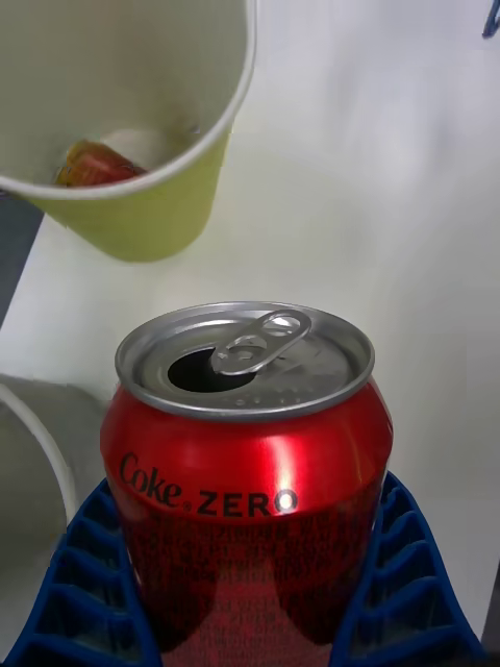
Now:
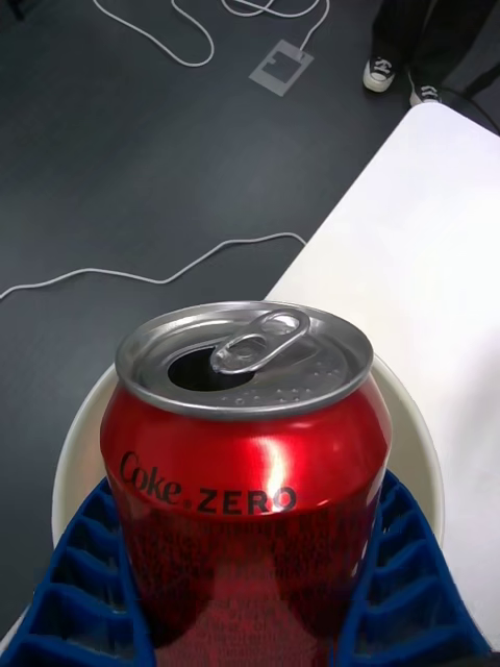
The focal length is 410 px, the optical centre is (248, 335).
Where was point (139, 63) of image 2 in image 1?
out of view
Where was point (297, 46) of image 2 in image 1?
out of view
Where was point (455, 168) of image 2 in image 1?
out of view
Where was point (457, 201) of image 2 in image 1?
out of view
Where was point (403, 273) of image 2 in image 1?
out of view
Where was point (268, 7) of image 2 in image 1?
out of view
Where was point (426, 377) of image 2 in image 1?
[288, 77]
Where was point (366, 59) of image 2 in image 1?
out of view
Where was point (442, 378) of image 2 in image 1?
[303, 74]
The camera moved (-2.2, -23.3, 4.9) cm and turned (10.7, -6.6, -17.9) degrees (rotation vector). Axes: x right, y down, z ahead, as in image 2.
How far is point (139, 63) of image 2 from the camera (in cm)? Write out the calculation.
Same point in image 1: out of view, so can't triangulate
Depth ≈ 154.1 cm
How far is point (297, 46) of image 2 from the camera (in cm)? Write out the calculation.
Same point in image 1: out of view, so can't triangulate
Depth ≈ 158.1 cm
